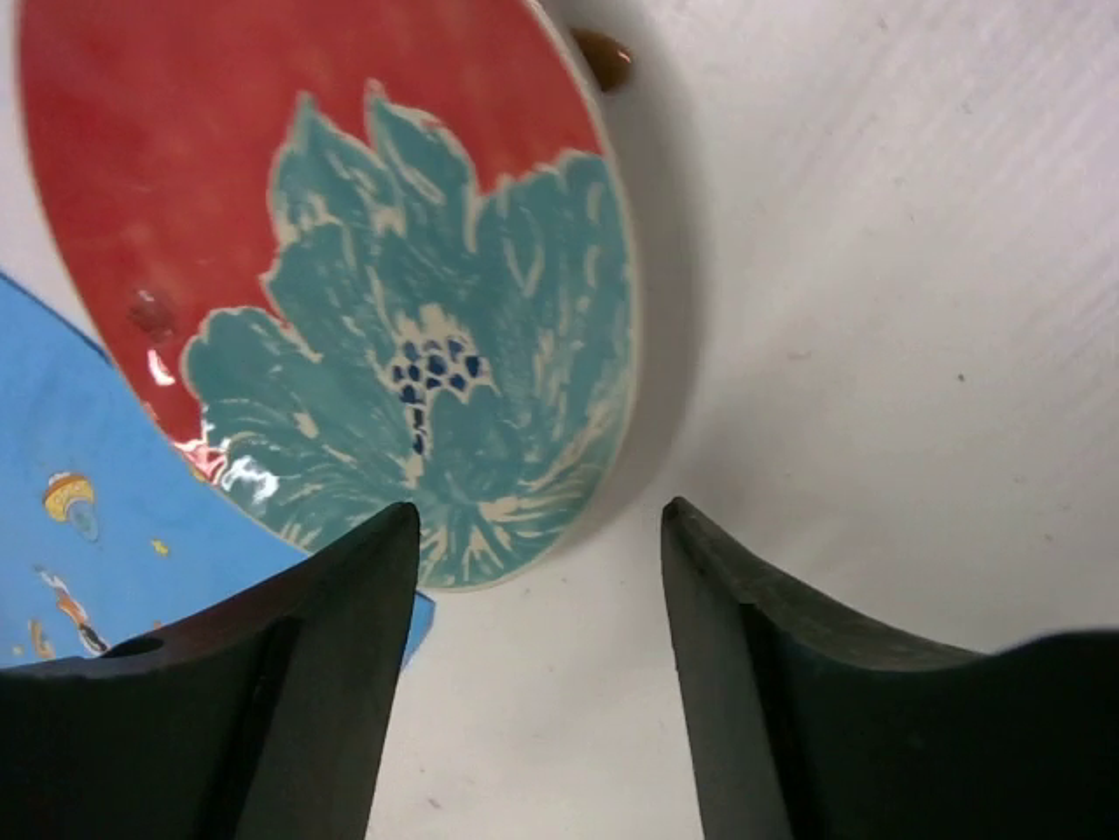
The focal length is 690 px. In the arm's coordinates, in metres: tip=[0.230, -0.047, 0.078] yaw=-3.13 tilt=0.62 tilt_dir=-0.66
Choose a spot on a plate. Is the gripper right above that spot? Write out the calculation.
Plate: pixel (340, 223)
Spot straight below the gripper: (605, 446)
Error right in the image: about -0.083 m
Error up in the image: about 0.047 m
Image right, in the arm's axes = (cos(yaw), sin(yaw)) = (cos(-3.13), sin(-3.13)) = (-1.000, -0.012)
Image up, in the arm's axes = (-sin(yaw), cos(yaw)) = (0.012, -1.000)
Move = error right * image right + error up * image up = -0.083 * (-1.000, -0.012) + 0.047 * (0.012, -1.000) = (0.084, -0.046) m
Goal = tip + move = (0.230, -0.047) + (0.084, -0.046) = (0.314, -0.093) m
Distance to move = sqrt(0.084^2 + (-0.046)^2) = 0.096 m
Lined up (within 0.02 m)? 0.096 >= 0.02, so no
